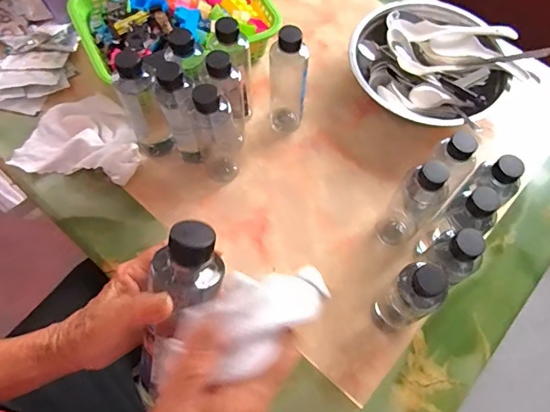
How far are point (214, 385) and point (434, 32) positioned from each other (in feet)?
2.281

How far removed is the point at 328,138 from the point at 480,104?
9.43 inches

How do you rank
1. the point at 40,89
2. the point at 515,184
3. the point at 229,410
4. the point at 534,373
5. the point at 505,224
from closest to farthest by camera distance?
the point at 229,410 → the point at 515,184 → the point at 505,224 → the point at 40,89 → the point at 534,373

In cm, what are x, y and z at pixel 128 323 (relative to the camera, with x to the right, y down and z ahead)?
(-10.2, 8.2, 30.7)

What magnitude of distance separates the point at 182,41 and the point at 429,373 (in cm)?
52.2

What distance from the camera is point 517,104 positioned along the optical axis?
2.352 feet

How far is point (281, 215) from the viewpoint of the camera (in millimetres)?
632

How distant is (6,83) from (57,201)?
22.1cm

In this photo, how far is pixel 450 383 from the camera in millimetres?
530

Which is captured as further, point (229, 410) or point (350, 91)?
point (350, 91)

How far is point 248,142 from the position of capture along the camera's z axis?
689 millimetres

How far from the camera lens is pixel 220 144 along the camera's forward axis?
26.65 inches

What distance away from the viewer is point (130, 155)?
0.641 metres

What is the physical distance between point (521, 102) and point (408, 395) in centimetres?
52.3

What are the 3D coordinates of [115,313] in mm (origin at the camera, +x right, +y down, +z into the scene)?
(-113, 77, 314)

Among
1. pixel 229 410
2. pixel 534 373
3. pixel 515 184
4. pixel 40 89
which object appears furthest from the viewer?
pixel 534 373

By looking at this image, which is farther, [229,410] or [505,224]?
[505,224]

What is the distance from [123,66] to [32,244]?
995mm

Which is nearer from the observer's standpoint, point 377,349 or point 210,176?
point 377,349

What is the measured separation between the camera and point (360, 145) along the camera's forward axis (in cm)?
67.8

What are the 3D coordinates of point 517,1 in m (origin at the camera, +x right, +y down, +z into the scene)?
(0.649, -0.547, 1.115)

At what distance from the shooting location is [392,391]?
20.83 inches

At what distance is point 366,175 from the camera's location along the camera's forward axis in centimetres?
65.2
